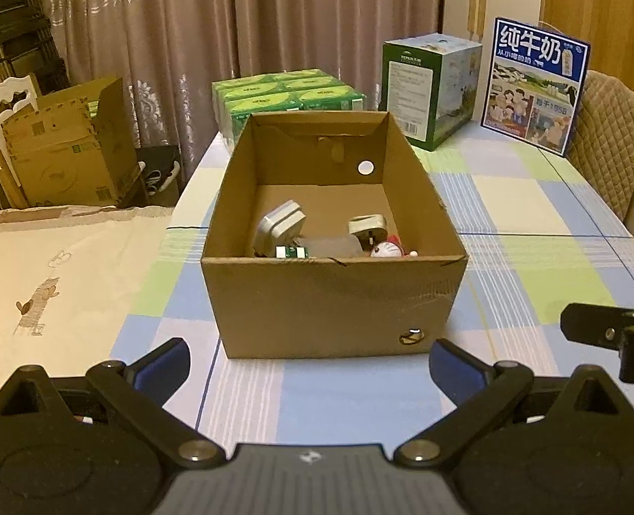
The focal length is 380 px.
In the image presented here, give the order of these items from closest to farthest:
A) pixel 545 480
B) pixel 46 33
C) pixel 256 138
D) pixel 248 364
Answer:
pixel 545 480
pixel 248 364
pixel 256 138
pixel 46 33

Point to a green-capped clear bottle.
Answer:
[320,248]

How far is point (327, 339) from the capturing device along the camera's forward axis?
0.347 meters

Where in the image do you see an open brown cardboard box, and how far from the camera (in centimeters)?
[334,305], 31.7 centimeters

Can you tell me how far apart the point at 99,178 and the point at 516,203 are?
1193 millimetres

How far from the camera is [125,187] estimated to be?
1225 millimetres

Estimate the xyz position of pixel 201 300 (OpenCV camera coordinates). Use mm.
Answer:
(-135, 51, 430)

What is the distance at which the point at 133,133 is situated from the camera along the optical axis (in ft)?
5.645

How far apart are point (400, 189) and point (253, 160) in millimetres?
231

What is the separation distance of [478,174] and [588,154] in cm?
49.3

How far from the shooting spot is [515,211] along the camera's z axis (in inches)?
22.55

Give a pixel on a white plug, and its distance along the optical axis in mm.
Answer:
(367,228), 468 mm

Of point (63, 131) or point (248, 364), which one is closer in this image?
point (248, 364)

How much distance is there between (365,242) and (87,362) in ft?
1.987

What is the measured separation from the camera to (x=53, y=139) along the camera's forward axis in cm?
97.3

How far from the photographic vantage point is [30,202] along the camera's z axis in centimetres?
110.5

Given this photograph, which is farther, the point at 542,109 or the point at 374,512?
the point at 542,109

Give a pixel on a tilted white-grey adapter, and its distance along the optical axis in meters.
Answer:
[281, 227], 0.446 meters

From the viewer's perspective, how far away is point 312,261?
0.285m

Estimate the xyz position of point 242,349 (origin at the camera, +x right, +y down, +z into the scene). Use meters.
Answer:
(-0.073, 0.090, 0.358)

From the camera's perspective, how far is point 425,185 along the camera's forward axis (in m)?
0.396
